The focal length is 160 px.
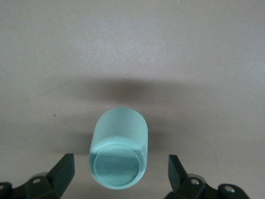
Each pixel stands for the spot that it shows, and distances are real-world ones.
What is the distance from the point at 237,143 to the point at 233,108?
0.057 m

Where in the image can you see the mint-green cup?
(119,160)

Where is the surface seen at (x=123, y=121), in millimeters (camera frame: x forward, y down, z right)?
(184, 25, -11)

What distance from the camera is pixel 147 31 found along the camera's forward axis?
20.7cm

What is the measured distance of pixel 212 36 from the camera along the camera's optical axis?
8.27 inches

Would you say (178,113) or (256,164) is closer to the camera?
(178,113)

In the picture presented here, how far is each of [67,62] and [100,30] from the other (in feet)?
0.195

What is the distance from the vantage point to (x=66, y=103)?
221 mm

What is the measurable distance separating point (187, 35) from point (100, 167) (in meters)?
0.189

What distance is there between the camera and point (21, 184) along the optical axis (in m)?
0.243

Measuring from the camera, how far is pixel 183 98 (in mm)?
226

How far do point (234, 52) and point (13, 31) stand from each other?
0.290m

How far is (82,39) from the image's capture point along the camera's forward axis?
8.10 inches

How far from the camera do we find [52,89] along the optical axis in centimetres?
21.7

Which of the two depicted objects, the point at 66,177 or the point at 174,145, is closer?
the point at 66,177

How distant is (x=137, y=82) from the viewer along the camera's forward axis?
0.219m

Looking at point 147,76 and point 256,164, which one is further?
point 256,164

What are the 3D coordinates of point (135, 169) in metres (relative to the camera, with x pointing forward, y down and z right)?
(0.153, 0.067, 0.002)
